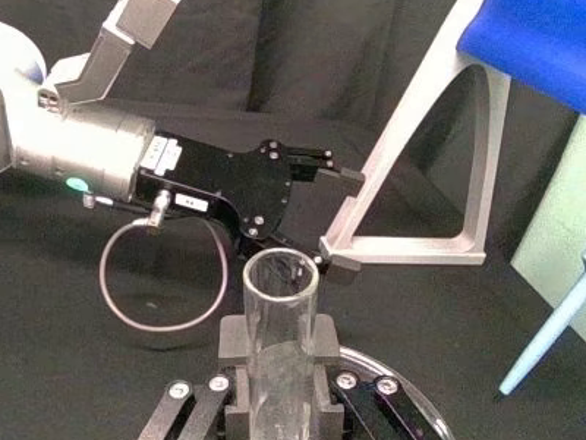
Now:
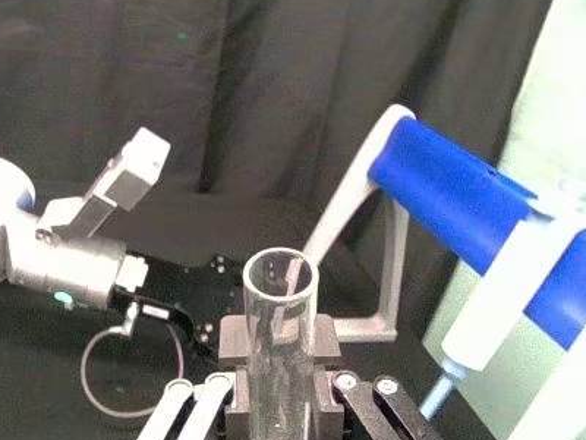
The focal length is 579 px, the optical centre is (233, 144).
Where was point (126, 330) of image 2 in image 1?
[154, 222]
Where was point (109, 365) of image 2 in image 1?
[138, 278]
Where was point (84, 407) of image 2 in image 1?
[108, 320]
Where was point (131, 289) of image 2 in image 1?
[159, 172]
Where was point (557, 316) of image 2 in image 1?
out of view
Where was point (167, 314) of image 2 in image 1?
[206, 206]
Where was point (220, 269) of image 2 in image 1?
[273, 155]
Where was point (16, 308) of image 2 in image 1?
[35, 216]
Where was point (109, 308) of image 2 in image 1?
[134, 200]
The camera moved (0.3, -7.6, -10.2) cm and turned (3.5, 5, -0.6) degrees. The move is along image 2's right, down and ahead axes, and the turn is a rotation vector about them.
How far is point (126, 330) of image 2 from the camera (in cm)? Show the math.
In image 1: (154, 222)
Lens distortion: small
Corrected for the turn = (154, 222) rotated by (-3.5, -5, 0.6) degrees = (100, 259)
Parallax in y = 259 - 330 = -71 px
Pixels from centre = 259 - 144 = 115 px
Depth = (focal length · move down - pixels from centre · move ahead) / parallax = (579 · (-7.6) - 115 · (-10.2)) / (-71) = (-4400.4 - (-1173)) / (-71) = -3227.4 / (-71) = 45.5 cm
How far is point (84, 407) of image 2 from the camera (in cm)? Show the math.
In image 1: (108, 320)
Lens distortion: small
Corrected for the turn = (108, 320) rotated by (-3.5, -5, 0.6) degrees = (49, 362)
Parallax in y = 362 - 407 = -45 px
Pixels from centre = 362 - 144 = 218 px
Depth = (focal length · move down - pixels from centre · move ahead) / parallax = (579 · (-7.6) - 218 · (-10.2)) / (-45) = (-4400.4 - (-2223.6)) / (-45) = -2176.8 / (-45) = 48.4 cm
